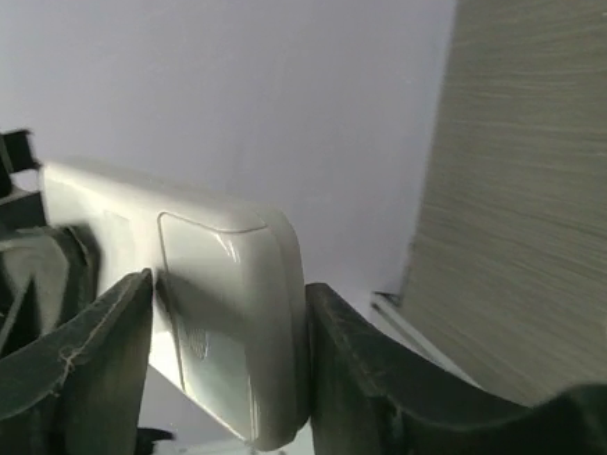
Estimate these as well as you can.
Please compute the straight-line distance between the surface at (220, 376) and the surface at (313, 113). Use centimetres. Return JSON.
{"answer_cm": 63.1}
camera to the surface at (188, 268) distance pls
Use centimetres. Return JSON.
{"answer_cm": 13.5}
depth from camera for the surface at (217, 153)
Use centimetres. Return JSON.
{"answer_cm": 72.8}
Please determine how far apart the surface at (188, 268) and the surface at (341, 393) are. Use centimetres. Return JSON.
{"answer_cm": 5.0}
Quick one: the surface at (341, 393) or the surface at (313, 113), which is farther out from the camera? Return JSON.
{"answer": "surface at (313, 113)"}
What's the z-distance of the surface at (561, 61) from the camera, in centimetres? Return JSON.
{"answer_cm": 50.4}
